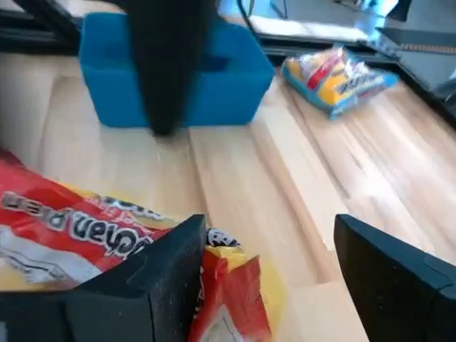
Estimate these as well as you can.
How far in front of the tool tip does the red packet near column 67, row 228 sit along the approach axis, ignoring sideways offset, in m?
0.006 metres
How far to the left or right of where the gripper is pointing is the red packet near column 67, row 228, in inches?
3.1 inches to the left
